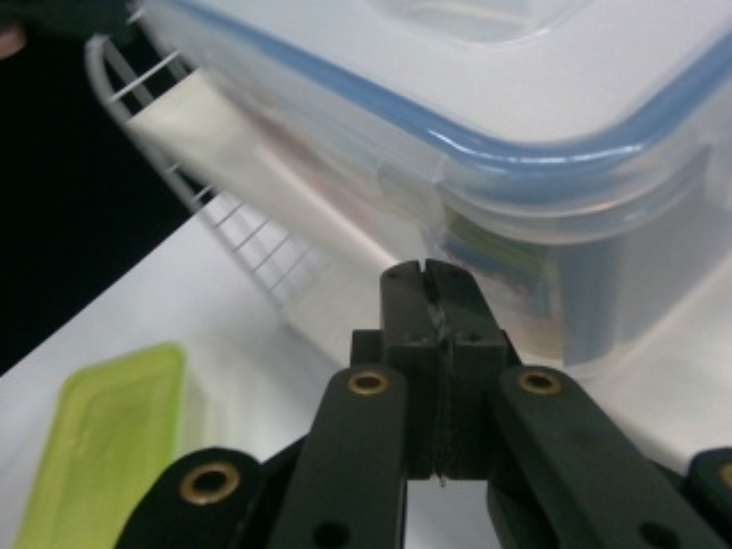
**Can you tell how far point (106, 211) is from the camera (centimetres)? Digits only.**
84.1

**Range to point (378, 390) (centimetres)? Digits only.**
7.0

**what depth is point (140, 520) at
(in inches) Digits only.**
2.0

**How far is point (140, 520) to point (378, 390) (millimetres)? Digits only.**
33

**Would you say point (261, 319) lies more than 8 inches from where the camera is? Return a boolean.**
true

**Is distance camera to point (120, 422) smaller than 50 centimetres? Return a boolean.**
true

